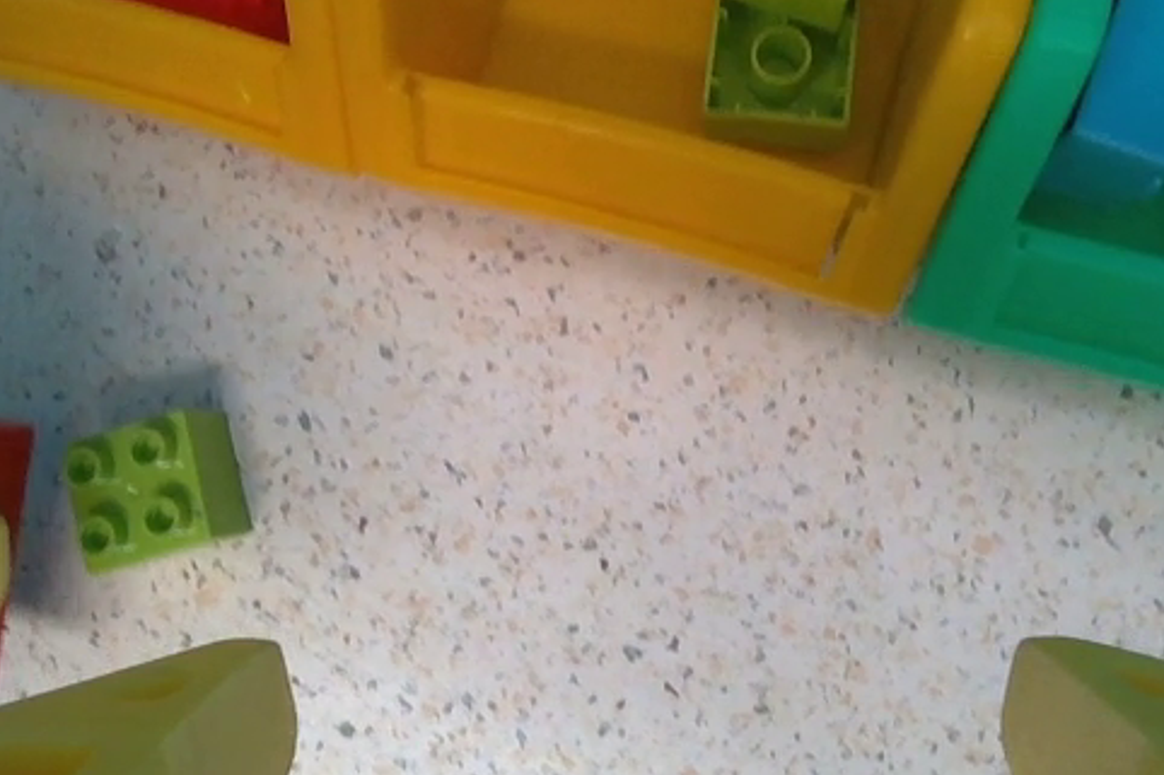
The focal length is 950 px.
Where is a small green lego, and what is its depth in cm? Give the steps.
Position in the image: (153, 484)
Edge pixels: (136, 421), (173, 551)
Size in the image = sqrt((173 - 136)**2 + (551 - 421)**2) = 135 px
Physical size ~ 3.1 cm
Depth = focal length * physical size / size in the image = 950 * 3.1 / 135 = 21.8 cm
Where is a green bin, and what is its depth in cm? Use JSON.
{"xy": [1136, 315], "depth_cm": 17.6}
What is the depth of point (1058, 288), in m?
0.176
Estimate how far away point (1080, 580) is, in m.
0.211
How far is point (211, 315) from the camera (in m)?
0.240
